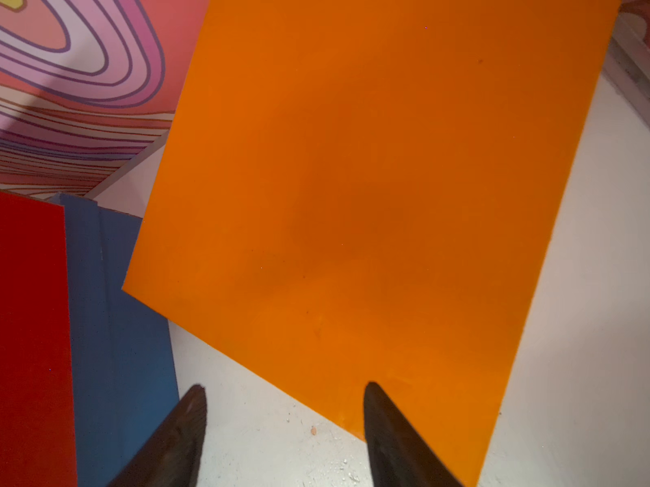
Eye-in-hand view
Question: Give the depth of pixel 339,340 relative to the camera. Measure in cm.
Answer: It's about 15.2 cm away.

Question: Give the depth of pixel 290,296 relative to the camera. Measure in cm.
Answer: It's about 16.4 cm away.

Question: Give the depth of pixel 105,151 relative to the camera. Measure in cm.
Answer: It's about 39.6 cm away.

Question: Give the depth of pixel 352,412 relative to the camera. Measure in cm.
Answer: It's about 14.5 cm away.

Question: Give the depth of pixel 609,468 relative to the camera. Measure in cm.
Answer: It's about 20.8 cm away.

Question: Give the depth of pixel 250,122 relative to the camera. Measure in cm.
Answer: It's about 19.1 cm away.

